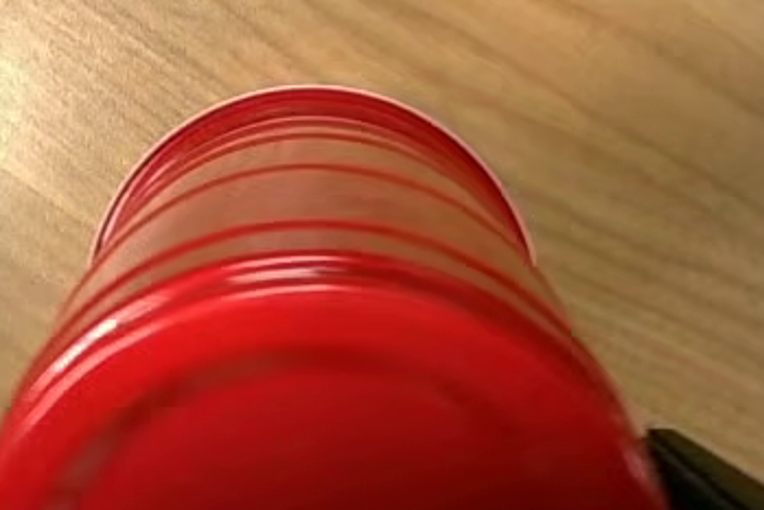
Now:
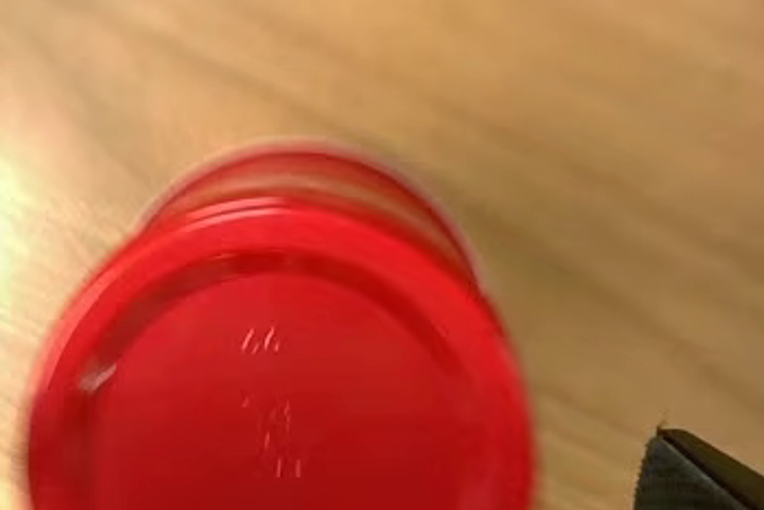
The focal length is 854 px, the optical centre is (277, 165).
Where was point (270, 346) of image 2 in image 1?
moved
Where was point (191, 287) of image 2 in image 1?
moved
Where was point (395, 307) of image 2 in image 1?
moved
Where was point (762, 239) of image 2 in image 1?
out of view
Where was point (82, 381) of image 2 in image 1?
moved
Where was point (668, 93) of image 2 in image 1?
out of view
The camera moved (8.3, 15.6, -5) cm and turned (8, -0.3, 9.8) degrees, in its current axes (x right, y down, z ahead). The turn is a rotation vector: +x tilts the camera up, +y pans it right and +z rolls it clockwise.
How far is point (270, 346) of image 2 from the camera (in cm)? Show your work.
Match in image 1: it moved, so can't triangulate
Depth by eye ≈ 9.8 cm
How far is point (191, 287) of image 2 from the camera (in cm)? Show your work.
Match in image 1: it moved, so can't triangulate
Depth by eye ≈ 9.9 cm
